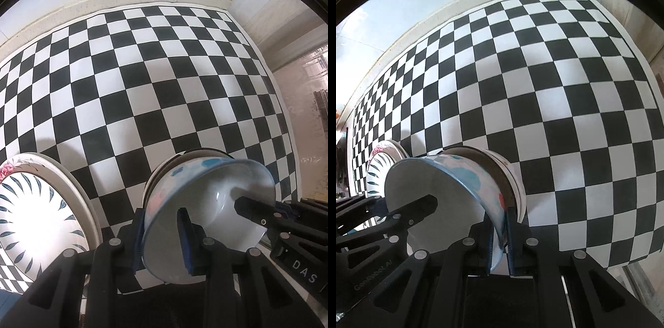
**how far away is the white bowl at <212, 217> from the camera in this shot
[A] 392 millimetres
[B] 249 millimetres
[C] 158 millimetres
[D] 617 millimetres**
C

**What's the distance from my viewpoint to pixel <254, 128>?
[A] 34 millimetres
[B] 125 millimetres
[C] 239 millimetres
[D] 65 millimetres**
C

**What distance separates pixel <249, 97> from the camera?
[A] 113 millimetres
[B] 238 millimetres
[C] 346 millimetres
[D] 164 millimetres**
B

